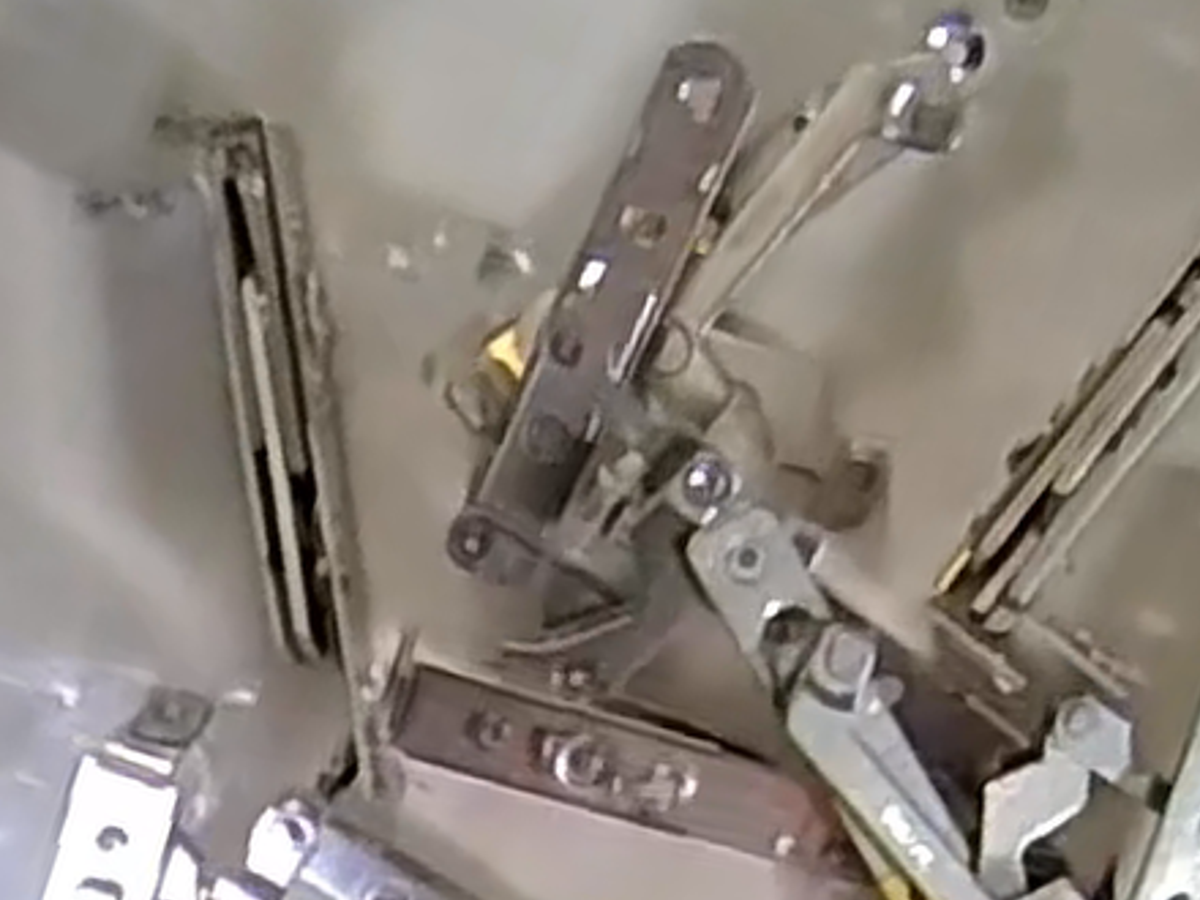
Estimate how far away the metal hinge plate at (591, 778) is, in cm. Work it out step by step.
Endpoints: (381, 703), (845, 835)
True span ≈ 9.8 cm
Apparent span = √((845 − 381)² + (835 − 703)²) = 482 px
Focal length ≈ 1940 px
Depth = focal length × true span / apparent span = 1940 × 9.8 / 482 = 39.4 cm
